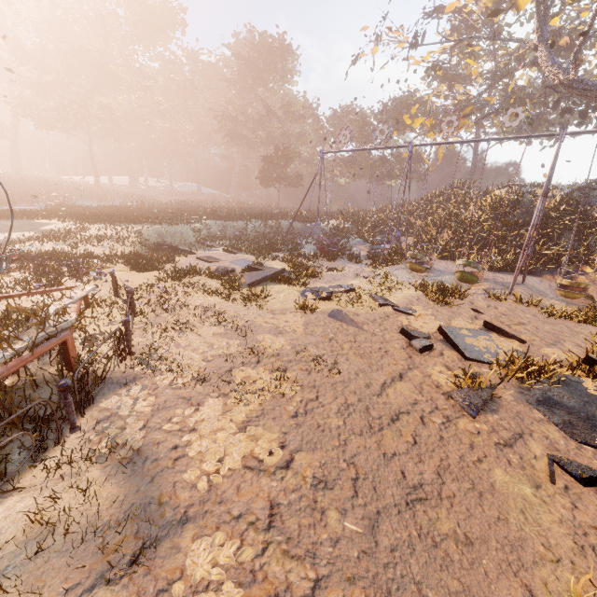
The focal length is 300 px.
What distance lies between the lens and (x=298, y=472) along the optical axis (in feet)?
11.5

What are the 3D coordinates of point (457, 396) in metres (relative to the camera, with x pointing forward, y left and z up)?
(5.38, -2.87, -1.77)

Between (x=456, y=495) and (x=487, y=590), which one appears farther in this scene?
(x=456, y=495)

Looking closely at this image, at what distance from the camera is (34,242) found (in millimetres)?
14047

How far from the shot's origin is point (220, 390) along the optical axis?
481cm

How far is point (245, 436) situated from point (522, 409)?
16.1 ft

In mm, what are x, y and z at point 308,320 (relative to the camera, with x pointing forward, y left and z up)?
(8648, -284, -635)

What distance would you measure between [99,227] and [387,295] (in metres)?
16.7

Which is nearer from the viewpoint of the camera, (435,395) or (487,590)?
(487,590)

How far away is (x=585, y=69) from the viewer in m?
32.2

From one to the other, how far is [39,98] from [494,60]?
66863 mm

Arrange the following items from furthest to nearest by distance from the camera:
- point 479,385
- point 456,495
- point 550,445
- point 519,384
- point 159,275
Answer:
point 159,275 → point 519,384 → point 479,385 → point 550,445 → point 456,495

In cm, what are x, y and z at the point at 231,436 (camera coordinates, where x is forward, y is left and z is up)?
(390, 87, -180)

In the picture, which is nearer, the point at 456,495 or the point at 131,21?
the point at 456,495

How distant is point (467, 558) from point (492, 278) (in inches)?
599

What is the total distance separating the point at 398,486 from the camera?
3699 mm

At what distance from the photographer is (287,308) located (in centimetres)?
948

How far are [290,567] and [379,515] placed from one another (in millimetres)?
1149

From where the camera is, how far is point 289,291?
11.1m

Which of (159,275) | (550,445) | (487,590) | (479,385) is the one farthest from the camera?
(159,275)

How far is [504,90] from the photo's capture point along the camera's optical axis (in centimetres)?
3628

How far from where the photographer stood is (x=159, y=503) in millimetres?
3084

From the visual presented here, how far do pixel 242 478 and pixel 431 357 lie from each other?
516 centimetres
